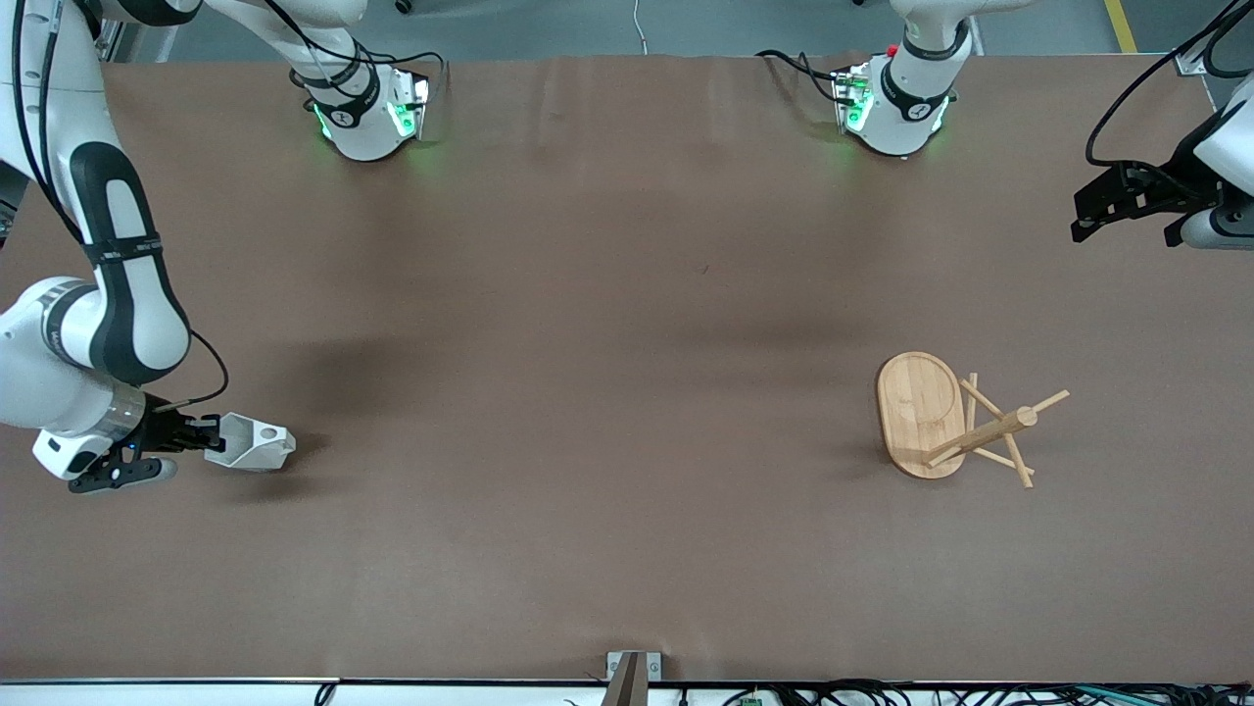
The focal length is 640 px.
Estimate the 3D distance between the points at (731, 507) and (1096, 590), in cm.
57.3
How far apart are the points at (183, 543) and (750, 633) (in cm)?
92.4
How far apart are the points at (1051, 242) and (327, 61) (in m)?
1.347
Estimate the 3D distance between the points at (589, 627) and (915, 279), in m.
0.837
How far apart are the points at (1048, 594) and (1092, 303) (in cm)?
53.2
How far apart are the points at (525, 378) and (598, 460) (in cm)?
19.9
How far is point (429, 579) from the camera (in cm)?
101.6
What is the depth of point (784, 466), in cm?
106.6
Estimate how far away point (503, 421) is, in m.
1.111
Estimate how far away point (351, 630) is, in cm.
98.7
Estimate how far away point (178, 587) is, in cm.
101.7
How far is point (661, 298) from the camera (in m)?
1.178
